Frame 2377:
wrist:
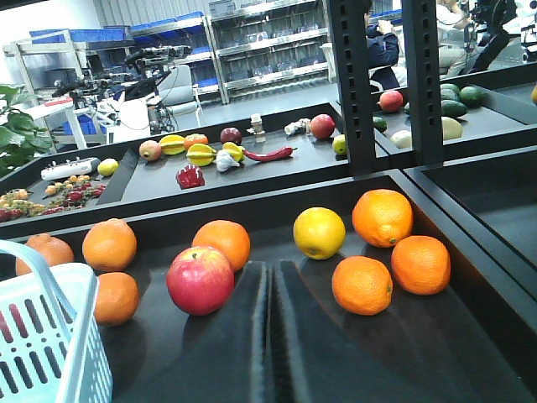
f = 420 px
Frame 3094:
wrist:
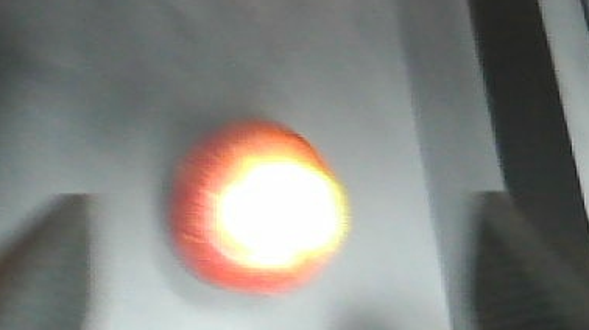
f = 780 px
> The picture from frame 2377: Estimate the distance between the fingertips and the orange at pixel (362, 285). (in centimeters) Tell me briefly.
My estimate: 41.6 centimeters.
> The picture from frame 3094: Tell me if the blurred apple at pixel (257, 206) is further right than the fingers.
No
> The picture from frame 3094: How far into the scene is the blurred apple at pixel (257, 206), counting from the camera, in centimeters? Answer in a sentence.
It's about 32.8 centimeters away.
